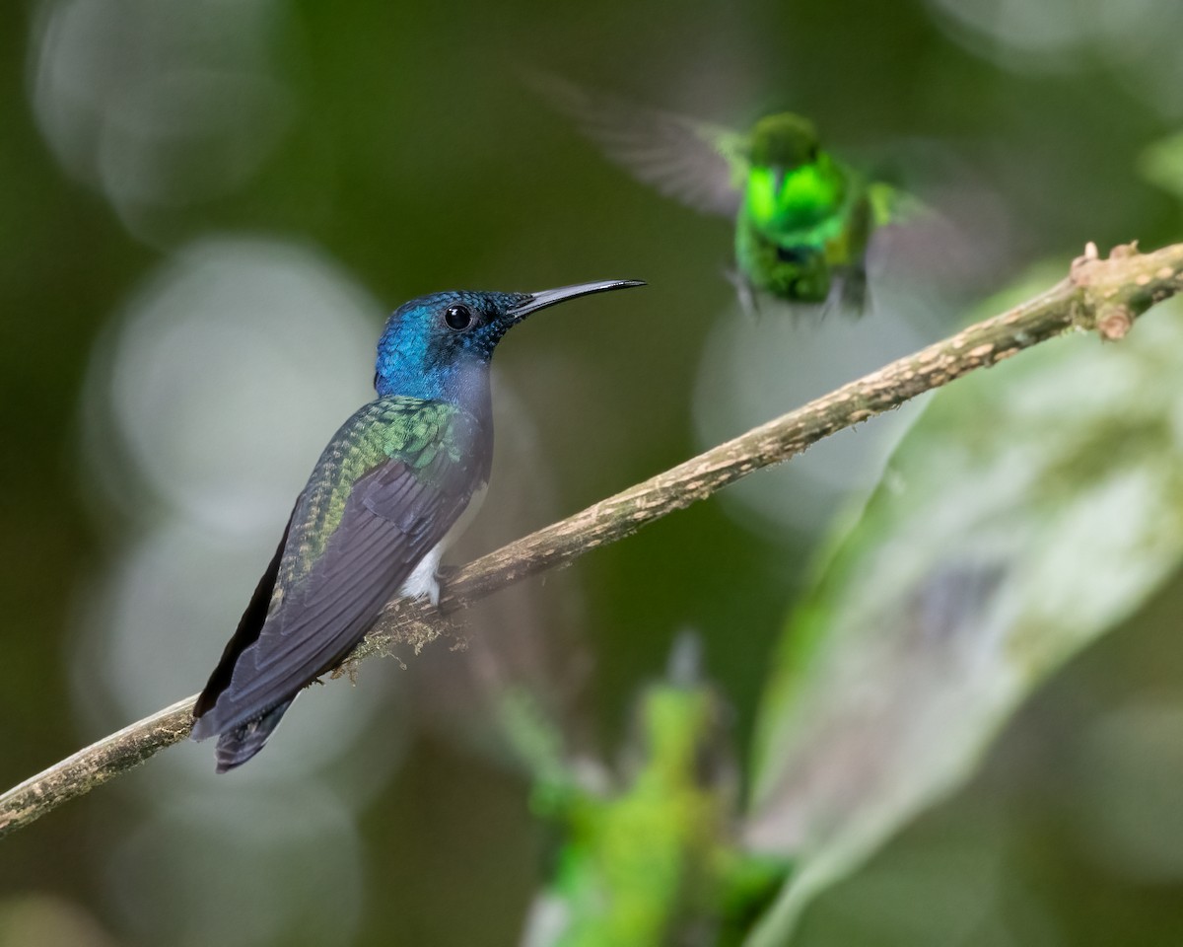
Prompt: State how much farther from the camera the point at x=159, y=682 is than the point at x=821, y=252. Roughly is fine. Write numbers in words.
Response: five centimetres

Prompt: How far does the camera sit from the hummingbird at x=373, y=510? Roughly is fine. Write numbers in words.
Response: twenty-seven centimetres

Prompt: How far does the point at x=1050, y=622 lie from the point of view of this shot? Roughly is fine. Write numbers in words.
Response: twenty-eight centimetres

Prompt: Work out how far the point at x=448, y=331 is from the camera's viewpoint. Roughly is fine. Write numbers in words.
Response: thirty centimetres

